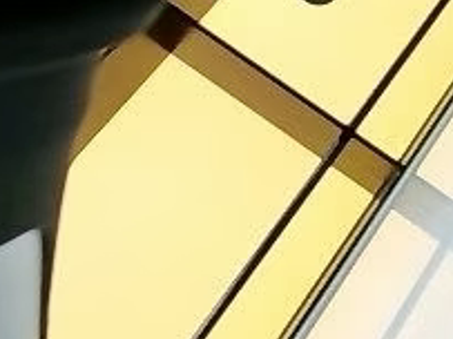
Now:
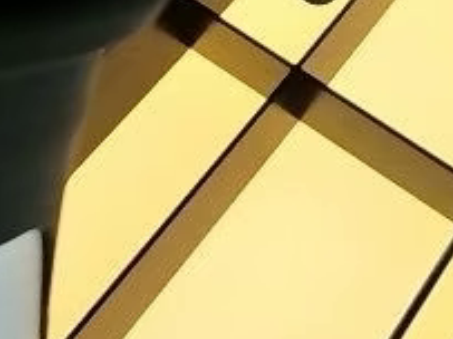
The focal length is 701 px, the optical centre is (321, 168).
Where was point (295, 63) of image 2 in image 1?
out of view
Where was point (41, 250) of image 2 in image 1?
on the gripper
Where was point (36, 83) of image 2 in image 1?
on the gripper
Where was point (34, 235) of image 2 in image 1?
on the gripper
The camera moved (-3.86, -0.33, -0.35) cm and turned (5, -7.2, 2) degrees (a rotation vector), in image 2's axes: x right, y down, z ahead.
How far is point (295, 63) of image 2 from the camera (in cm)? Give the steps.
Same point in image 1: out of view, so can't triangulate
Depth ≈ 65.2 cm
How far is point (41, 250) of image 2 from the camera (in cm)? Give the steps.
Same point in image 1: it moves with the camera, so can't triangulate
Depth ≈ 6.6 cm
